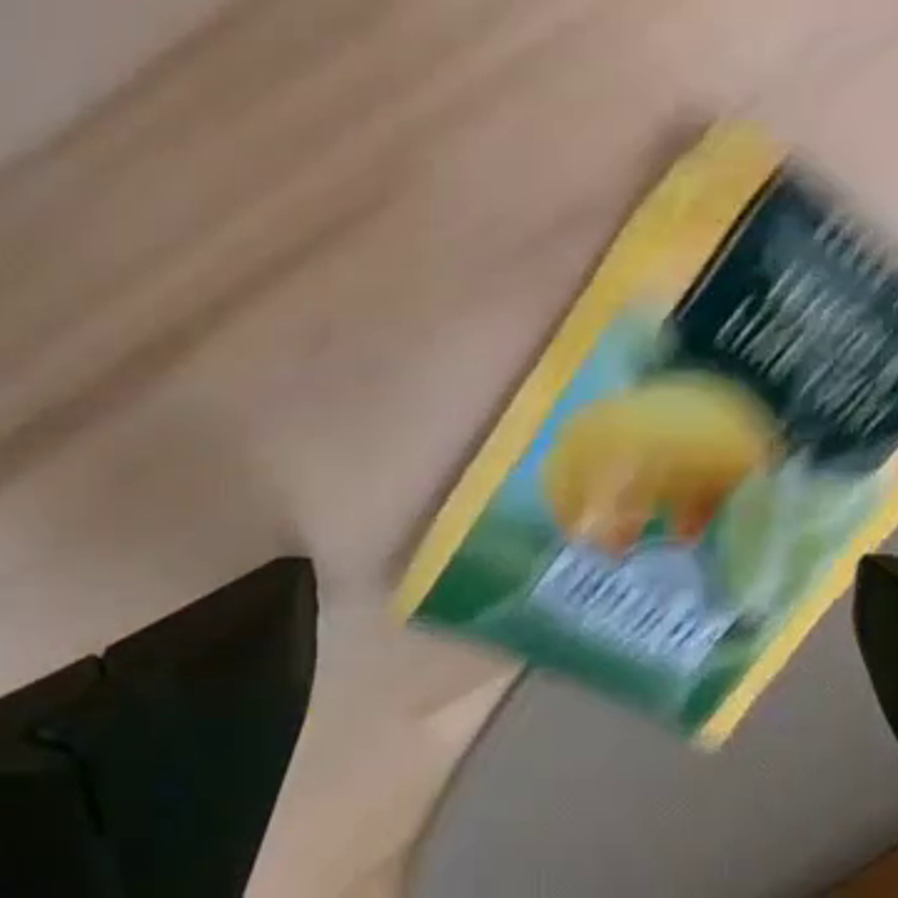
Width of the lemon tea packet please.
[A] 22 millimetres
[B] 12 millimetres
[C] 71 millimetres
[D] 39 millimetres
[C] 71 millimetres
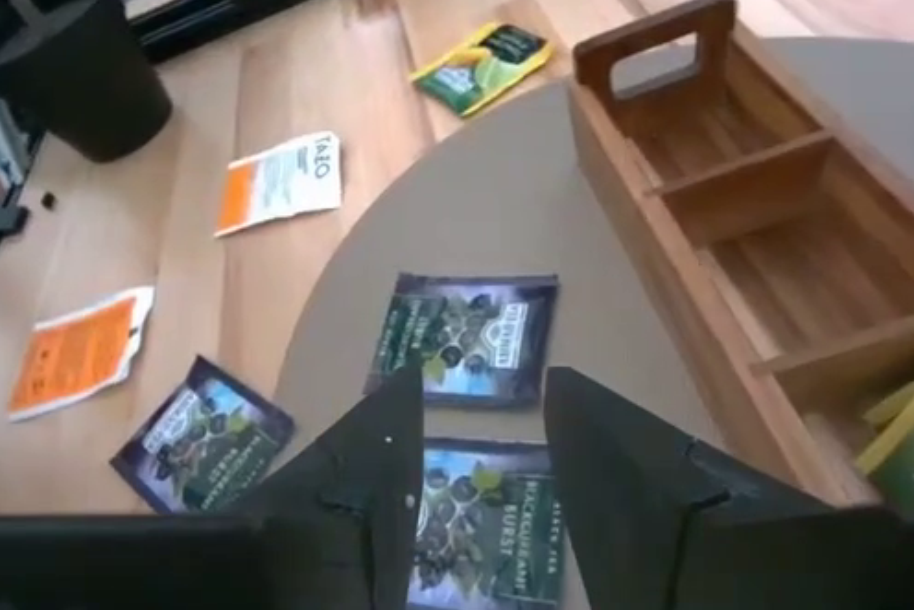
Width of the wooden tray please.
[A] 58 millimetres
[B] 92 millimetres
[B] 92 millimetres
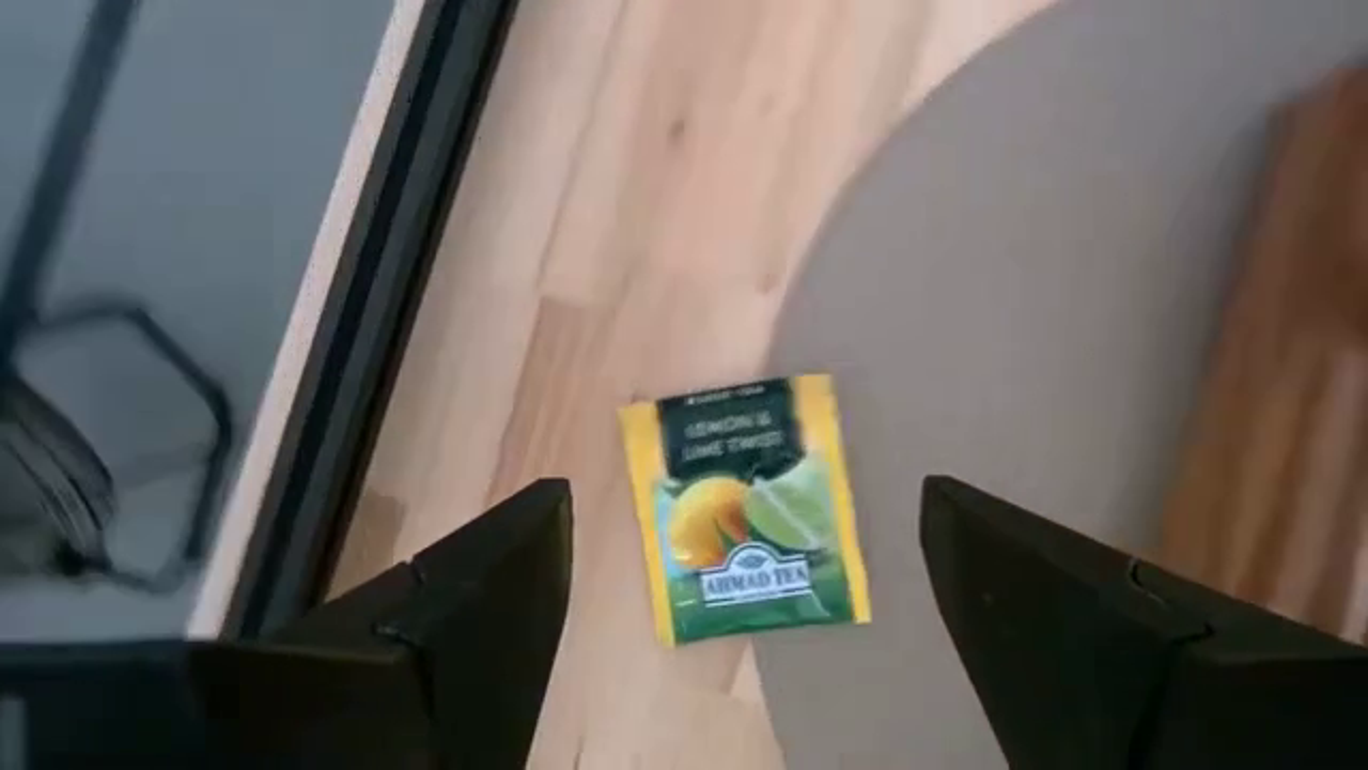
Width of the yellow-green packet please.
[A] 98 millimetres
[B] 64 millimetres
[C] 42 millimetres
[B] 64 millimetres
